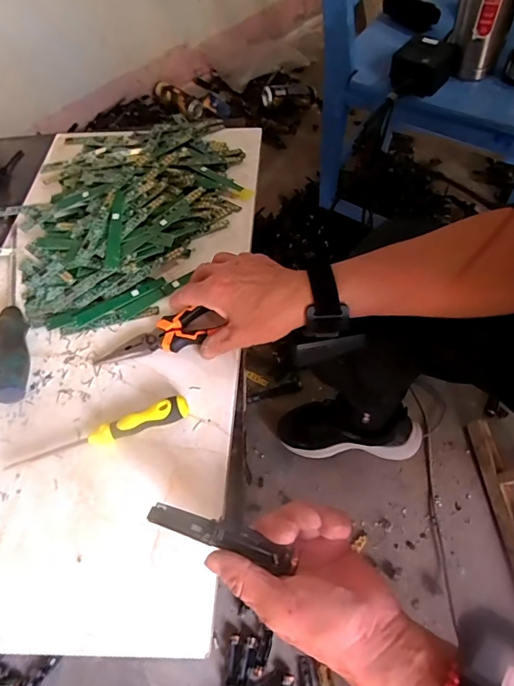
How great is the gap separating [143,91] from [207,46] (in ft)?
0.726

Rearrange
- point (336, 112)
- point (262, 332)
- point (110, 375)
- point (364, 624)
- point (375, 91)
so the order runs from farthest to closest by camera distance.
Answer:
point (336, 112), point (375, 91), point (110, 375), point (262, 332), point (364, 624)

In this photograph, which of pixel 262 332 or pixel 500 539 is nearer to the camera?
pixel 262 332

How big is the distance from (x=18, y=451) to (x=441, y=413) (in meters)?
0.665

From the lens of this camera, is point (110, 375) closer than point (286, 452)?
Yes

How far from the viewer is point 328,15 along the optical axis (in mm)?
600

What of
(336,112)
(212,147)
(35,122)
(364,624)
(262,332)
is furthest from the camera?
(35,122)

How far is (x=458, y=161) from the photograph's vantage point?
96.7 cm

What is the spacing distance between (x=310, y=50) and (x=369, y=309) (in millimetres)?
1159

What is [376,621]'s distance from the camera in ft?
0.871

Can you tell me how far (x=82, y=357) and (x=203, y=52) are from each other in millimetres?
1138

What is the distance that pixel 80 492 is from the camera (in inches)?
15.13

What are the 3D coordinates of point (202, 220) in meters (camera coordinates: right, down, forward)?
(-0.060, -0.145, 0.506)

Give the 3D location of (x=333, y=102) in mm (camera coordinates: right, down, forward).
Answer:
(135, -414, 706)

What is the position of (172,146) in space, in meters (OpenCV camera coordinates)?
(-0.106, -0.258, 0.563)

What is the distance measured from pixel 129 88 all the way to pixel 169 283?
101.6 cm

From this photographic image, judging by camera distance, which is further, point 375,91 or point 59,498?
point 375,91

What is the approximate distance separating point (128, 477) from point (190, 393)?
0.086m

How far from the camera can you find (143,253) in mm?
476

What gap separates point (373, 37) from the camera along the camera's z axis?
0.651 metres

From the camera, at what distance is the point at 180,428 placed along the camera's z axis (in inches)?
15.57

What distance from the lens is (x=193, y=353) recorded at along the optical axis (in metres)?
0.431

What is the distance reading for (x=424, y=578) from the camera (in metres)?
0.666
